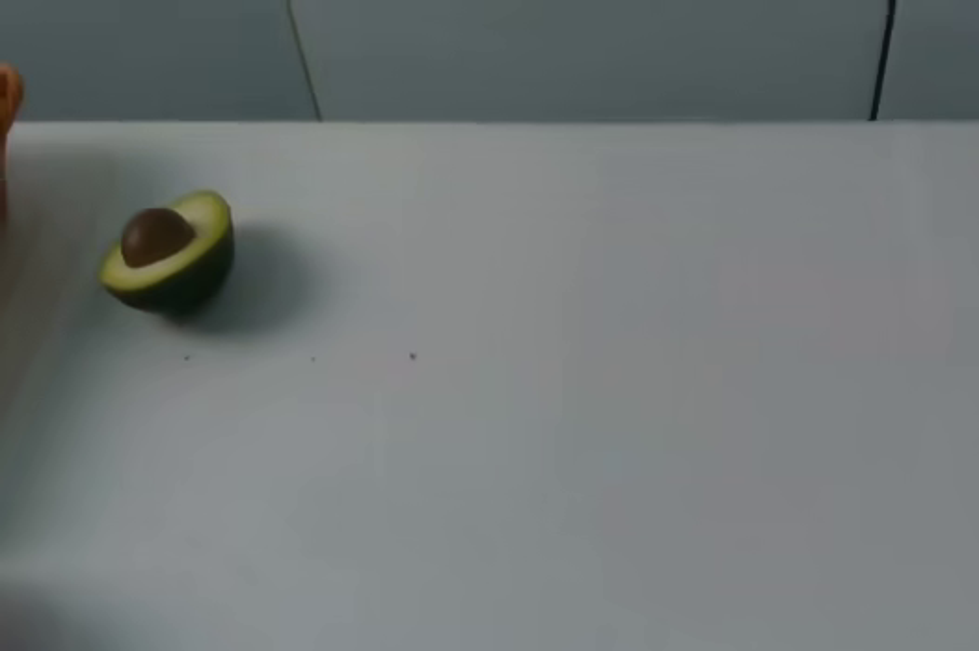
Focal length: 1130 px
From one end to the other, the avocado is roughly 7.2cm.
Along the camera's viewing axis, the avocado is 54.7cm out.
